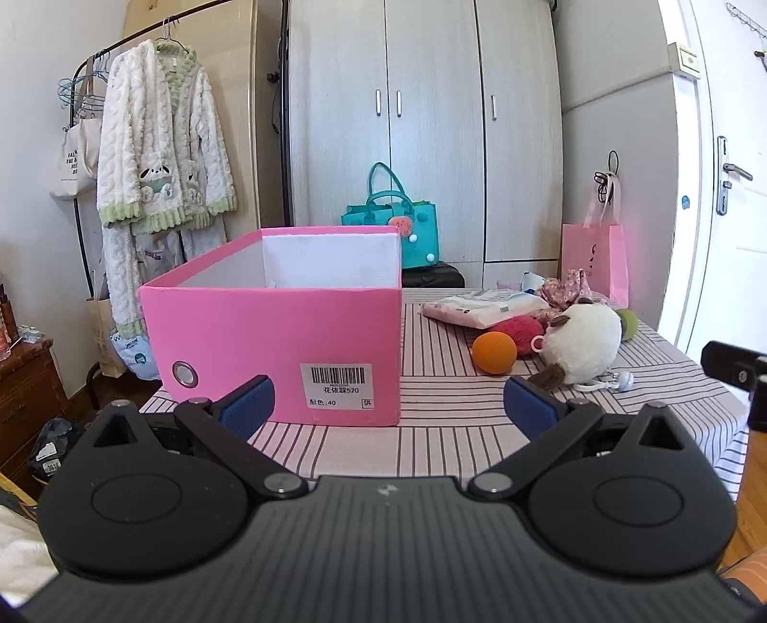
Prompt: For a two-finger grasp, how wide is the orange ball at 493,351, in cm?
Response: 4.4 cm

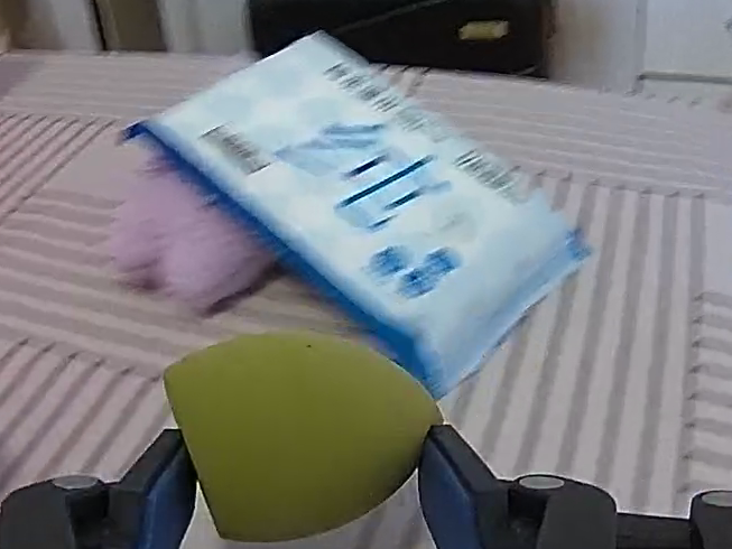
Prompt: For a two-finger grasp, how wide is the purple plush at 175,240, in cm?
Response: 3.3 cm

